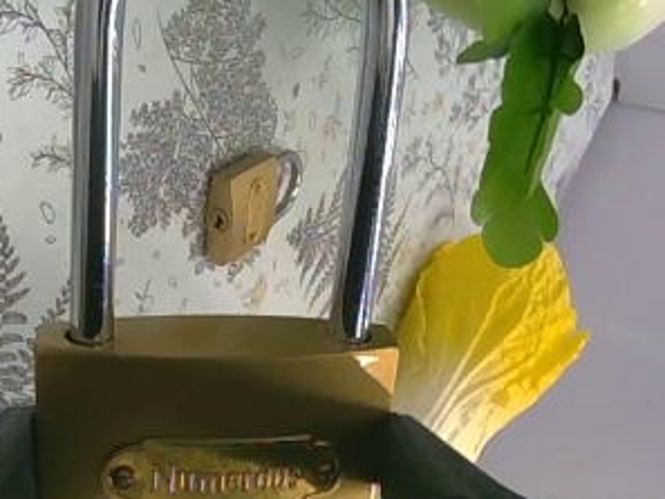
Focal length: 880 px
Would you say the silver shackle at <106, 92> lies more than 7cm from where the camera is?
Yes
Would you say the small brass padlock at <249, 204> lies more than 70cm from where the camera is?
No
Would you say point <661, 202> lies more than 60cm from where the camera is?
Yes
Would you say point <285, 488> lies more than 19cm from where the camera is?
No
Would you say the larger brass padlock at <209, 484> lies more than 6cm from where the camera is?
Yes
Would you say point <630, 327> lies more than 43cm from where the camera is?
Yes
